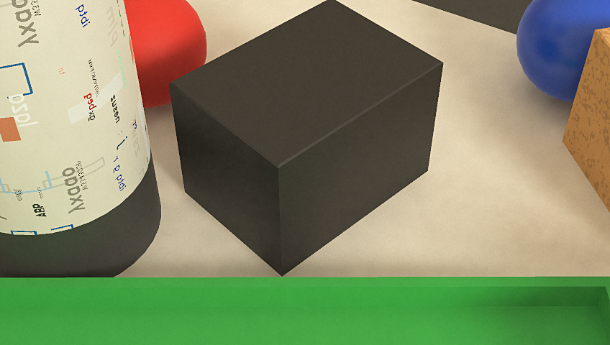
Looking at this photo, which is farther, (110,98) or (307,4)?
(307,4)

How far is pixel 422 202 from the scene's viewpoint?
1.327 feet

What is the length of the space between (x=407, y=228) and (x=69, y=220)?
0.15 meters

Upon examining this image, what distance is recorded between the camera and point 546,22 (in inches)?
16.59

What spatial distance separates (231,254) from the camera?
0.38 metres

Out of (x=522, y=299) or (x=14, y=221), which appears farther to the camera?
(x=522, y=299)

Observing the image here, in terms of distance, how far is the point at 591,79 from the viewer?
0.40 meters

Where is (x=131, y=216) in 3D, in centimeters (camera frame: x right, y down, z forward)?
(-7.6, 1.9, 36.1)

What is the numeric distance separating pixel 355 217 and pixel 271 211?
59 millimetres

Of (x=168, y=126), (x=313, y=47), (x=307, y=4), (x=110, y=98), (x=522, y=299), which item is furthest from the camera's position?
(x=307, y=4)

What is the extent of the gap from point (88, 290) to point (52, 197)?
0.05 metres

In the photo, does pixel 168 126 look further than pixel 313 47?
Yes

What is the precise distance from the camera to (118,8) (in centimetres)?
30.8

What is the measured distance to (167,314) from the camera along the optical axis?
354mm

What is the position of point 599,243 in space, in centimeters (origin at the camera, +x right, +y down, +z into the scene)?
(13.8, 3.3, 38.6)

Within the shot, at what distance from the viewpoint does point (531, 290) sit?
1.143 feet

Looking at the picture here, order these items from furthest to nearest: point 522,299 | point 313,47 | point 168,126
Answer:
1. point 168,126
2. point 313,47
3. point 522,299

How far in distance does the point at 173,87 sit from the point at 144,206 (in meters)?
0.06

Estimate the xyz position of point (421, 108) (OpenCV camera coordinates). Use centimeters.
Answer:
(5.3, -3.0, 37.9)

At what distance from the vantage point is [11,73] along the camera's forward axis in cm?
28.1

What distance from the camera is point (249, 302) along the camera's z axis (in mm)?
354

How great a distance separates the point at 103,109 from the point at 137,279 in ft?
0.25

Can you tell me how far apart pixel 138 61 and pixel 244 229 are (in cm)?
10.6
